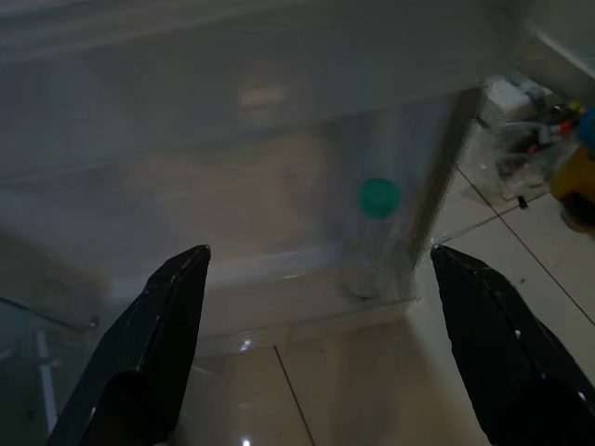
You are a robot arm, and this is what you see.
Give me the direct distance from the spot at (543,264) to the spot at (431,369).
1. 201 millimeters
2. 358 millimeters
2
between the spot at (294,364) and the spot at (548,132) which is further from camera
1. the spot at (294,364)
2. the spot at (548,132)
2
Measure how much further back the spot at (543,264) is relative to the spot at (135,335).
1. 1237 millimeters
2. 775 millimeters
2
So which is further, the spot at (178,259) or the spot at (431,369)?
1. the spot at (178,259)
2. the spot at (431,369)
2
